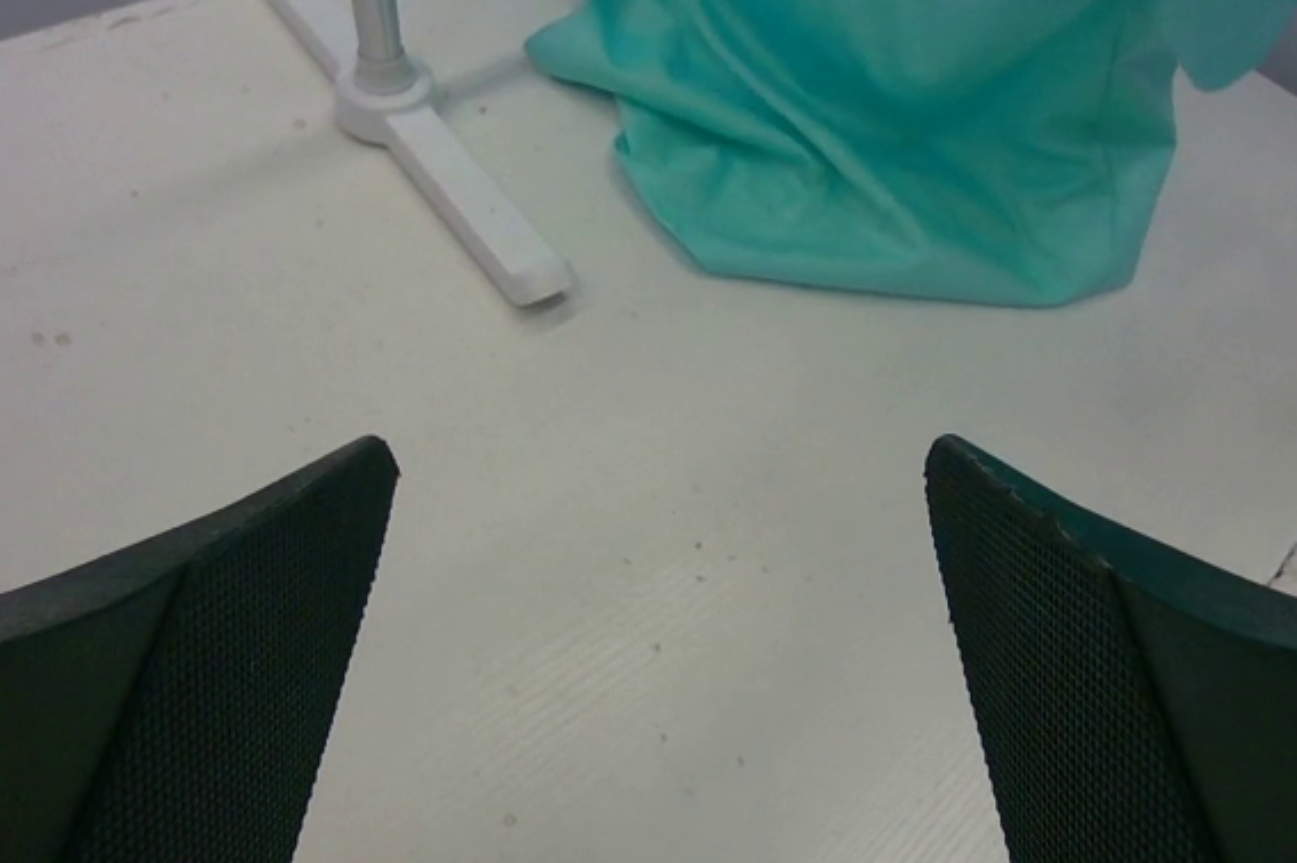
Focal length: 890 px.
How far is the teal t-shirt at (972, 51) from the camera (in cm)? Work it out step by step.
True size ≈ 40.7 cm
Opposite edges: (530, 51), (1266, 51)
Size in the image = 1266 - 530 = 736 px
Depth = focal length * true size / size in the image = 890 * 40.7 / 736 = 49.2 cm
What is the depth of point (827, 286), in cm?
50.6
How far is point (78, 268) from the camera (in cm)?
45.1
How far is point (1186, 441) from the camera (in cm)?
47.9
